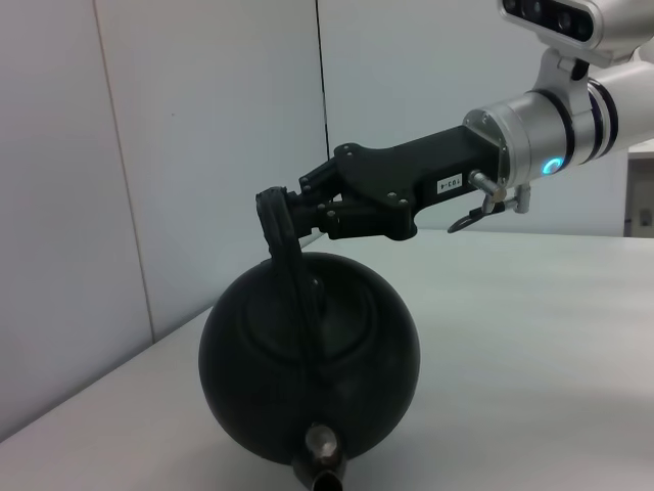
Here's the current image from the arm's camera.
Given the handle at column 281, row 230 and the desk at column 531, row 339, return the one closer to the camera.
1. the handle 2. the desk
1. the handle
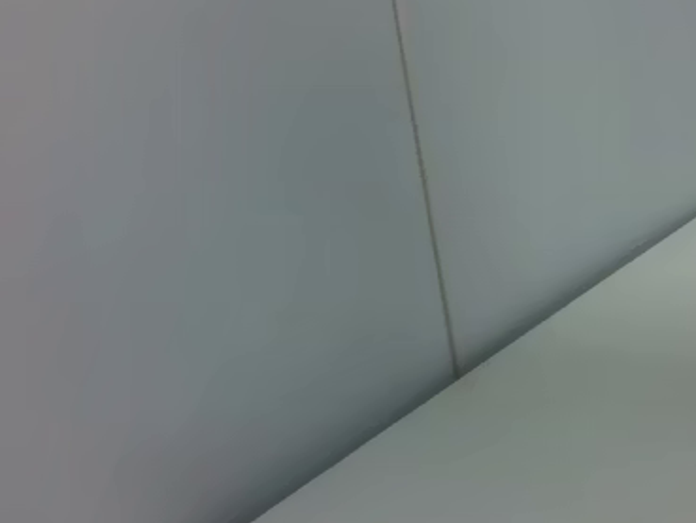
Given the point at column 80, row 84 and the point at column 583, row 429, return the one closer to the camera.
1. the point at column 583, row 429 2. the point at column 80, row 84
2. the point at column 80, row 84
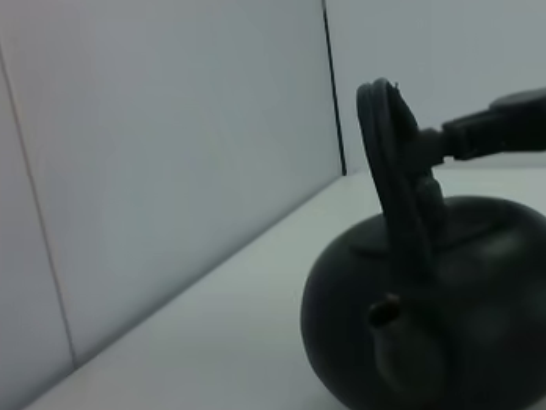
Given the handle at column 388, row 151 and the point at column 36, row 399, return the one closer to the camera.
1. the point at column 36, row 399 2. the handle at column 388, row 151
2. the handle at column 388, row 151
